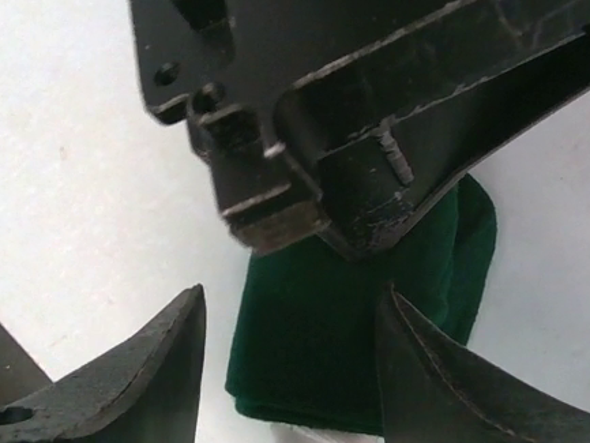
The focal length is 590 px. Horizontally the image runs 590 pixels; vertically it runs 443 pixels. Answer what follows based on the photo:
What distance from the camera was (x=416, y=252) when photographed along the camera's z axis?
155 millimetres

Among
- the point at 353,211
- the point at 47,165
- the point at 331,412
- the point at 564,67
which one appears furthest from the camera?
the point at 47,165

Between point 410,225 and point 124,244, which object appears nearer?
point 410,225

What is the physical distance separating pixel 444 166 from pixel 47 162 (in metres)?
0.122

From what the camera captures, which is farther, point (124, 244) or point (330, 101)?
point (124, 244)

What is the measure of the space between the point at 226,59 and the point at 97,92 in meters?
0.126

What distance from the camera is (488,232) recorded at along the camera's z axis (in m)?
0.181

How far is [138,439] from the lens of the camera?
7.9 centimetres

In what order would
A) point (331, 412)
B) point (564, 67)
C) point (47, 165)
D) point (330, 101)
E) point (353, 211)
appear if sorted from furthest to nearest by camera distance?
point (47, 165)
point (331, 412)
point (353, 211)
point (564, 67)
point (330, 101)

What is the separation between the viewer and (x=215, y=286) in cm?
18.4

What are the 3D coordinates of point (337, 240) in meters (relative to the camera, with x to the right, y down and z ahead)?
(0.010, 0.005, 0.138)

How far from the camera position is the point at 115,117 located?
0.182 m

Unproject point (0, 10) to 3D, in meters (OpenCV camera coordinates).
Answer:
(-0.089, -0.064, 0.179)

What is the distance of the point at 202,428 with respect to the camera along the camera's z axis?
18.5 centimetres

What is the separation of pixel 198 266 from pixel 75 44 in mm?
78

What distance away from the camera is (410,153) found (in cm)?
11.5

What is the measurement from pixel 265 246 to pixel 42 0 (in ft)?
0.502

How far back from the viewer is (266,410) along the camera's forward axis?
0.505 feet

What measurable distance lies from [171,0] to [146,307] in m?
0.128

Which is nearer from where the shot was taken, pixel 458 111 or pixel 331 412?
pixel 458 111

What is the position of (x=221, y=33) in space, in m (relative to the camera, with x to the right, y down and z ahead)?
(-0.009, -0.022, 0.071)

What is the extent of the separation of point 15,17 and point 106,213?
0.065 metres

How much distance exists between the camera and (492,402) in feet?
0.265
